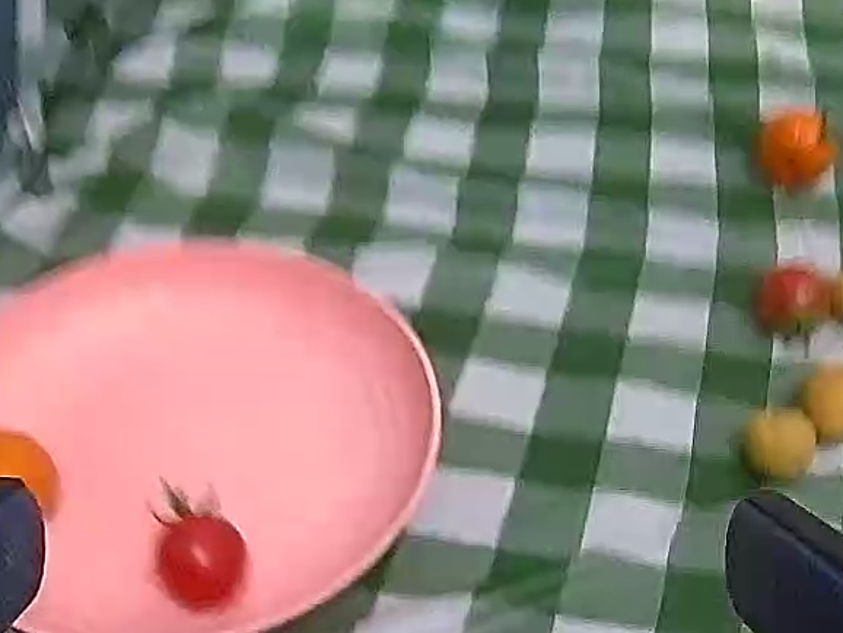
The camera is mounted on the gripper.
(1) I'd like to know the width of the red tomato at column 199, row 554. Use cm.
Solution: About 2.9 centimetres
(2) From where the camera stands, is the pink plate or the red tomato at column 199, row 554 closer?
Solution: The red tomato
